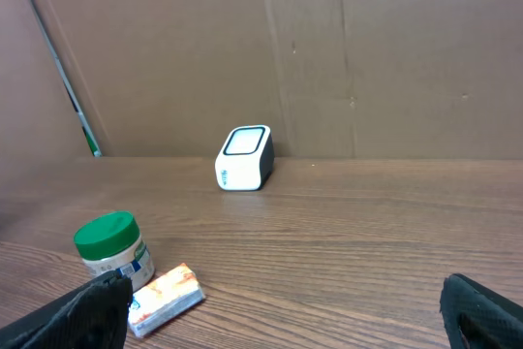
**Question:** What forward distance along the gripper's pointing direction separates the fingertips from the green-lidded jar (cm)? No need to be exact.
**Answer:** Along the tool axis, the green-lidded jar sits beyond the tool tip by 20 cm.

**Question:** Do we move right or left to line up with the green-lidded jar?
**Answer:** Relative to the end effector, the green-lidded jar falls on the left.

